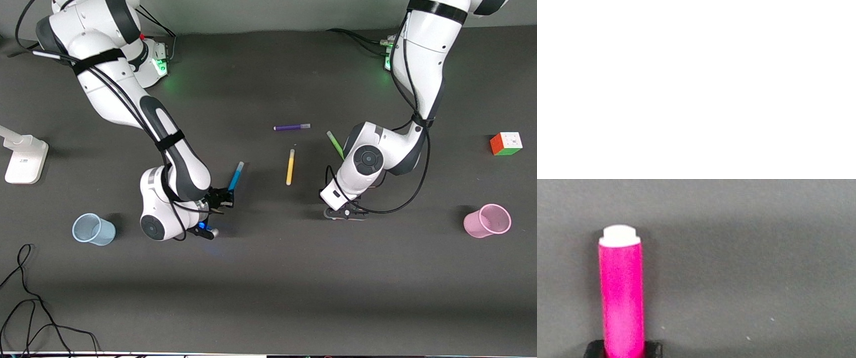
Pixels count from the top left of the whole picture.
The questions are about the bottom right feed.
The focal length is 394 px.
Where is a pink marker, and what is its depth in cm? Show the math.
Position in the image: (623, 296)
Edges: (605, 349), (645, 348)
Size in the image = √((645 - 605)² + (349 - 348)²) = 40 px
Real size ≈ 1.5 cm
Distance from the camera = focal length × real size / size in the image = 394 × 1.5 / 40 = 14.8 cm
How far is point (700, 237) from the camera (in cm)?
15.5
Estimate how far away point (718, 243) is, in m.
0.16
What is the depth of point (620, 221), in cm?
15.2
